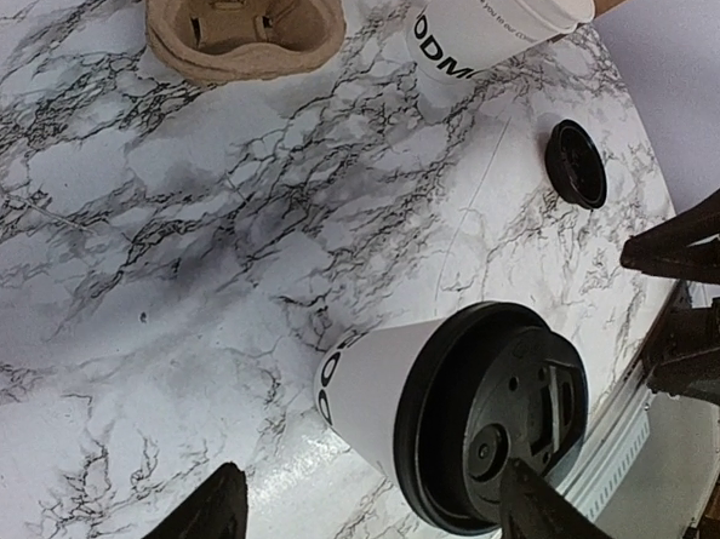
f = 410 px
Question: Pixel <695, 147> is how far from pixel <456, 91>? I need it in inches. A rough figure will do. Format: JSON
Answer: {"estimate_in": 18}

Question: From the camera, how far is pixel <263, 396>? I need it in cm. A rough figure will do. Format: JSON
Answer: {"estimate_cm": 21}

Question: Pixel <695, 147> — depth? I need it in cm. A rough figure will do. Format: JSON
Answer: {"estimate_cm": 46}

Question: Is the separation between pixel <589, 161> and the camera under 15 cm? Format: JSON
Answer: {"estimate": false}

